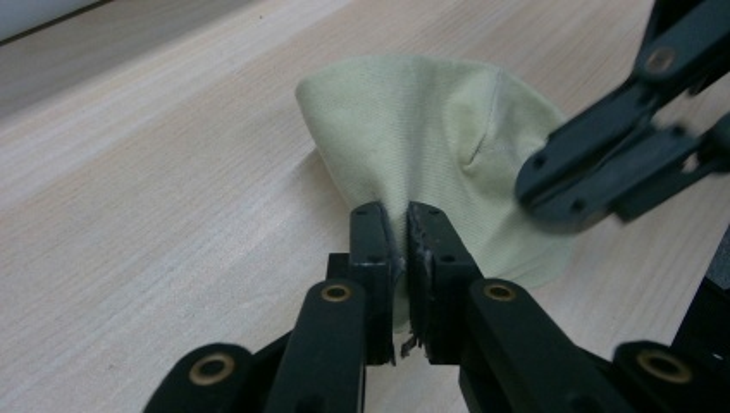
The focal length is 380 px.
The range from the camera to the spot at pixel (x=329, y=133) is 9.9cm.
In camera coordinates, the spot at pixel (x=37, y=209) has a depth of 11.7cm.
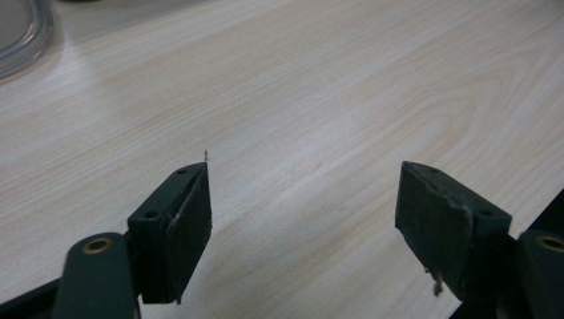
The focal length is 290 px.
The range from the camera to the spot at pixel (x=310, y=64) is 17.3cm.
In camera coordinates, the spot at pixel (x=109, y=23) has a depth of 17.5cm.
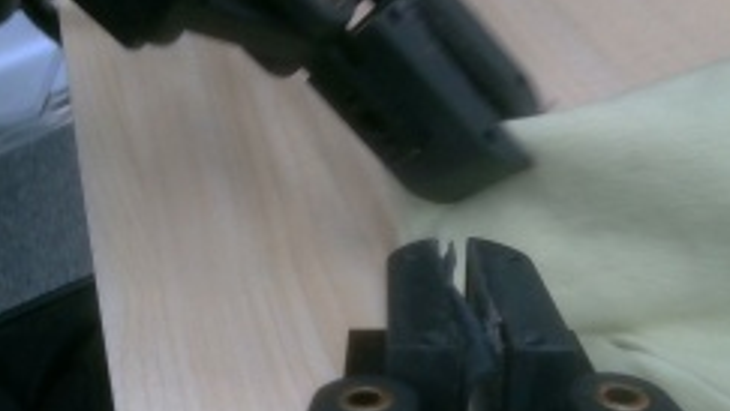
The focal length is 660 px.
The range from the camera to the spot at pixel (x=683, y=40) is 17.6cm.
In camera coordinates, the spot at pixel (x=455, y=349) has a depth of 6.9cm.
